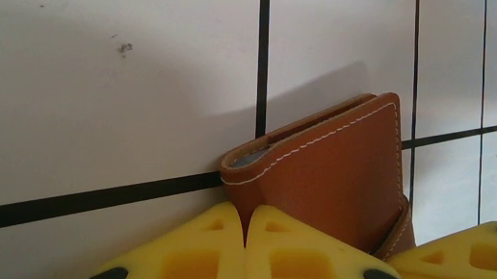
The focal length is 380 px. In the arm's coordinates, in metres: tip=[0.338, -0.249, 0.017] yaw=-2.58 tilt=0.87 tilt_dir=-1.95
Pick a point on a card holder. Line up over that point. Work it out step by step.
Card holder: at (338, 167)
Spot straight below the gripper: (224, 218)
Gap right in the picture ≈ 0.029 m
Gap up in the picture ≈ 0.012 m
Picture right, in the arm's axes = (cos(yaw), sin(yaw)) = (cos(-2.58), sin(-2.58)) = (-0.846, -0.533)
Picture up, in the arm's axes = (-sin(yaw), cos(yaw)) = (0.533, -0.846)
Move = gap right × picture right + gap up × picture up = 0.029 × (-0.846, -0.533) + 0.012 × (0.533, -0.846) = (-0.018, -0.026) m
Target = tip + move = (0.338, -0.249) + (-0.018, -0.026) = (0.320, -0.275) m
Length of the move = √((-0.018)² + (-0.026)²) = 0.032 m
Lined up before the move (within 0.02 m)? 0.032 ≥ 0.02, so no
